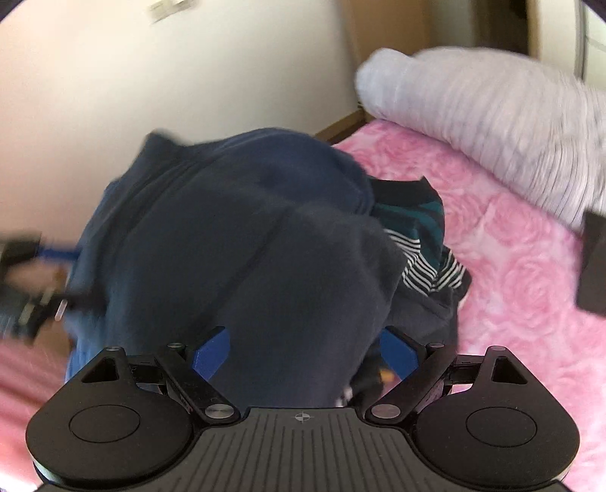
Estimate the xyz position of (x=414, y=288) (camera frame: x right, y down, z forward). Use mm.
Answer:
(109, 20, 254)

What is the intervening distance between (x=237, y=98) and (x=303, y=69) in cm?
40.9

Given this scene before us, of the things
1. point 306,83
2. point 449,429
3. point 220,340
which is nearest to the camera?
point 449,429

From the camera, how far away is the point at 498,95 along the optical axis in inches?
14.36

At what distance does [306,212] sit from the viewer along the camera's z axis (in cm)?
21.0

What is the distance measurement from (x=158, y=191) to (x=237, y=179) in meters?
0.062

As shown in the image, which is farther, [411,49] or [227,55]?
[411,49]

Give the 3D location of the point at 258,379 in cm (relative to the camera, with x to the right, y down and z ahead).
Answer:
(-2.6, 7.1, 16.8)

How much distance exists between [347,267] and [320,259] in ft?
0.069

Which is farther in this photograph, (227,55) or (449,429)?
(227,55)

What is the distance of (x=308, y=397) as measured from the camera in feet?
0.594

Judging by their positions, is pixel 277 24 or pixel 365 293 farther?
pixel 277 24

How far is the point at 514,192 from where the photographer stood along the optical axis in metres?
0.395

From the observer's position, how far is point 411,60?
18.23 inches

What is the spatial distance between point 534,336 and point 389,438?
369 millimetres

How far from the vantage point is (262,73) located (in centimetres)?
112.7

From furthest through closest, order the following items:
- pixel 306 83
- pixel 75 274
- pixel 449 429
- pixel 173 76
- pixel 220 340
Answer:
pixel 306 83 > pixel 173 76 > pixel 75 274 > pixel 220 340 > pixel 449 429

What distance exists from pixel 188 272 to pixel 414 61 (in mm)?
629

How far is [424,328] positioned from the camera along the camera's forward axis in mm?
252

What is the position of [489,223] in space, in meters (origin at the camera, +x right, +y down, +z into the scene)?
(0.309, -0.072, 0.382)

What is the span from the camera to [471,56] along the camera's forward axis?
1.471ft

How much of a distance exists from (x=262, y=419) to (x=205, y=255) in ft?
0.453

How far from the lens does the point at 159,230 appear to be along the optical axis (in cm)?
17.1
